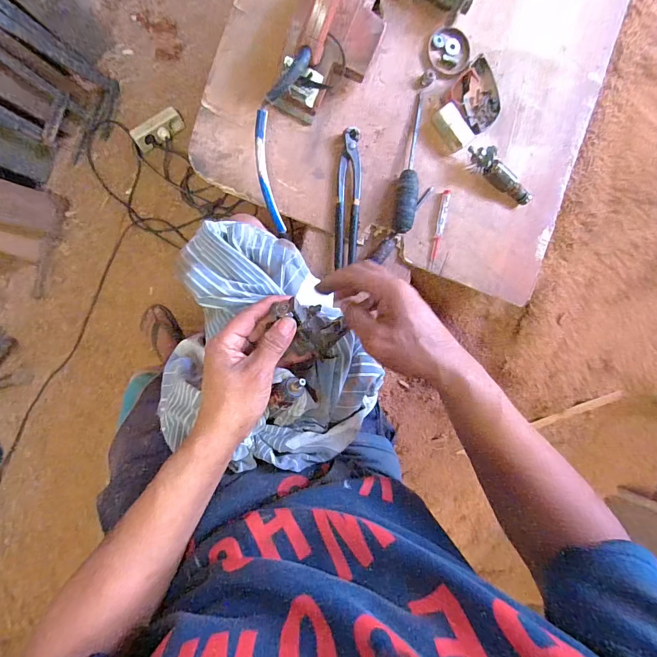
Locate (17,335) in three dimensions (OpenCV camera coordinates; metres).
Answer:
(-0.988, 0.024, 1.170)

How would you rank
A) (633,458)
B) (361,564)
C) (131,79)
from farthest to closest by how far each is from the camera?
(131,79) > (633,458) > (361,564)

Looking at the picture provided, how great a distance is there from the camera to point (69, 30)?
1103mm

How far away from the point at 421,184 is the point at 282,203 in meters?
0.249

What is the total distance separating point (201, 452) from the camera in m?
0.319

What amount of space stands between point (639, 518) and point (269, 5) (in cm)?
125.4

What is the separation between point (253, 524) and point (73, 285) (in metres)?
1.152

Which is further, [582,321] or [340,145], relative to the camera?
[582,321]

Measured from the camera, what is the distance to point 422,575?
0.256 metres

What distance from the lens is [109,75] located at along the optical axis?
1175 millimetres

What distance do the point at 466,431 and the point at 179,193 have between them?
1154 millimetres

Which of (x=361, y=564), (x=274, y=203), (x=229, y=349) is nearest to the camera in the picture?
(x=361, y=564)

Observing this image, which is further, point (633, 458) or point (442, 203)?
point (633, 458)

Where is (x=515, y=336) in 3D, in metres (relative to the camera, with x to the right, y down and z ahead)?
(0.389, 0.017, 0.766)

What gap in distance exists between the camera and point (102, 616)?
0.288m

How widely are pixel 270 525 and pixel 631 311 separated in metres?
0.893

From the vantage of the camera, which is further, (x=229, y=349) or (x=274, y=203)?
(x=274, y=203)

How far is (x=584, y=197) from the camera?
2.309 feet

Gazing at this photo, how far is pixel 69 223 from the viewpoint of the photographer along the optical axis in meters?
1.167

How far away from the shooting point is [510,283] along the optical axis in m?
0.665

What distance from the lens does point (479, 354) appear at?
807 millimetres

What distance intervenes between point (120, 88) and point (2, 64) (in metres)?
0.304

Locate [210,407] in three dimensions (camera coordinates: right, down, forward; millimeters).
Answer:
(-106, 71, 331)
